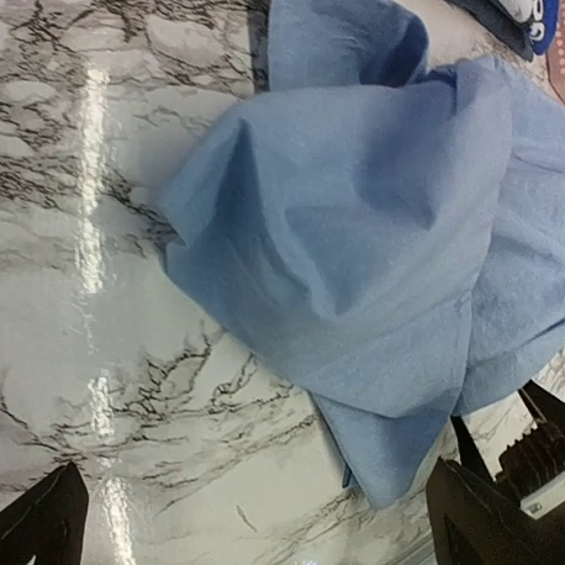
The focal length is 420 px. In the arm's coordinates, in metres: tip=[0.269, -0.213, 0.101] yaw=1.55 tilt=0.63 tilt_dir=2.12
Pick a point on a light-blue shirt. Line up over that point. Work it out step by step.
Light-blue shirt: at (381, 257)
Going straight down, the gripper lands at: (143, 381)
Offset right in the image ≈ 0.060 m
Offset up in the image ≈ 0.054 m
Image right, in the arm's axes = (cos(yaw), sin(yaw)) = (cos(1.55), sin(1.55)) = (0.021, 1.000)
Image up, in the arm's axes = (-sin(yaw), cos(yaw)) = (-1.000, 0.021)
Move = offset right × image right + offset up × image up = 0.060 × (0.021, 1.000) + 0.054 × (-1.000, 0.021) = (-0.053, 0.061) m
Target = tip + move = (0.269, -0.213) + (-0.053, 0.061) = (0.216, -0.152) m
Length of the move = √((-0.053)² + 0.061²) = 0.081 m
Lined up before the move (within 0.02 m)? 0.081 ≥ 0.02, so no
